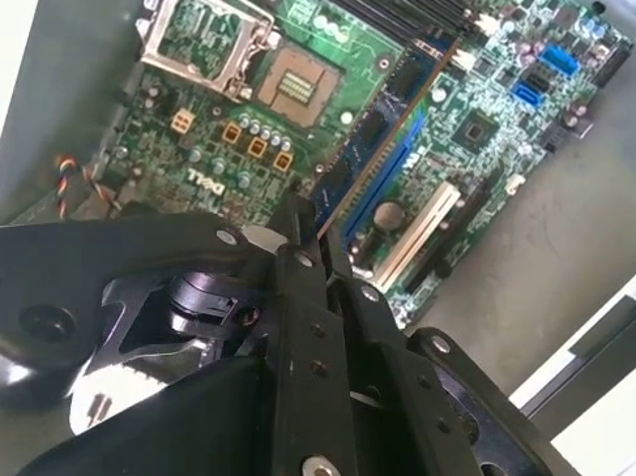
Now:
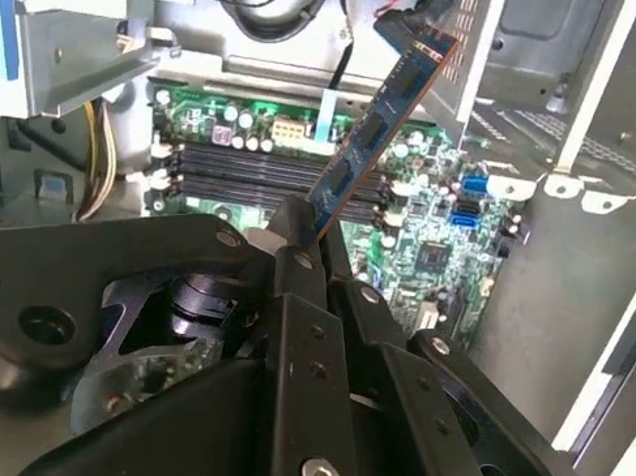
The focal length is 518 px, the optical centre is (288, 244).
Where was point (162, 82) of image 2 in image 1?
out of view
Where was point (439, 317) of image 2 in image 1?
[457, 201]
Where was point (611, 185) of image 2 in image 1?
out of view
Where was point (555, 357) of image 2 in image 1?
[601, 241]
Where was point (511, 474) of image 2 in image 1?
on the gripper
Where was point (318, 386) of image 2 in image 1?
on the gripper
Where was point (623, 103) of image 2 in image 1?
out of view
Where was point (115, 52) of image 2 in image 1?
out of view
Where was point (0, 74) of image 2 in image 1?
out of view
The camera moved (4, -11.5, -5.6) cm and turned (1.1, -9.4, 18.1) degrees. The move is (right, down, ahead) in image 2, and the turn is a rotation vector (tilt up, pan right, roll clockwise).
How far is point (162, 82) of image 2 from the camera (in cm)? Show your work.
In image 1: out of view, so can't triangulate
Estimated depth ~ 31.6 cm
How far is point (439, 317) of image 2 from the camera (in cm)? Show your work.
In image 1: (457, 201)
Lens distortion: small
With the camera's turn undone = (457, 201) rotated by (-1.1, 9.4, -18.1) degrees = (533, 141)
Shift in y = 141 - 317 = -176 px
Pixels from centre = 141 - 244 = -103 px
Depth = (focal length * move down - pixels from centre * move ahead) / shift = (518 * (-11.5) - (-103) * (-5.6)) / (-176) = (-5957 - 576.8) / (-176) = -6533.8 / (-176) = 37.1 cm
